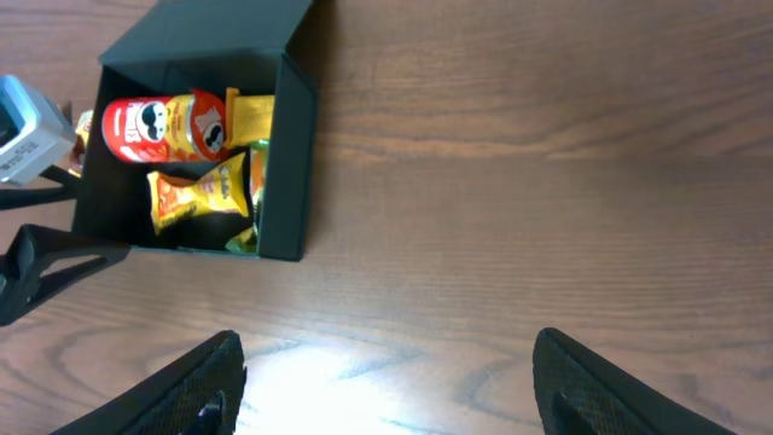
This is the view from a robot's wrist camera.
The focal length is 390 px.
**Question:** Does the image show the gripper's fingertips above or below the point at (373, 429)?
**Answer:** In the image, the gripper's fingertips are above the point at (373, 429).

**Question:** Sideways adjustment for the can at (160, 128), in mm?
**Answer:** Lining my fingers up with the can at (160, 128) takes a sideways move of 211 mm left.

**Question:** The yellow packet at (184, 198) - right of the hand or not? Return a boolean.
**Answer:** False

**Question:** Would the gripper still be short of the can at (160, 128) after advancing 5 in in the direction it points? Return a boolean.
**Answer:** True

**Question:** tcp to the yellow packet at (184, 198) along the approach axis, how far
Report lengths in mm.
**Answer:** Measured along the approach axis, the fingertips are short of the yellow packet at (184, 198) by 280 mm.

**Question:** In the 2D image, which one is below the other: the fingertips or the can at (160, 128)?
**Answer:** The fingertips appear below the can at (160, 128) in the 2D image.

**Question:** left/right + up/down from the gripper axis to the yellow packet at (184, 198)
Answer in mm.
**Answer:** To center the yellow packet at (184, 198) on the tool axis, the gripper moves 196 mm left and 72 mm down.

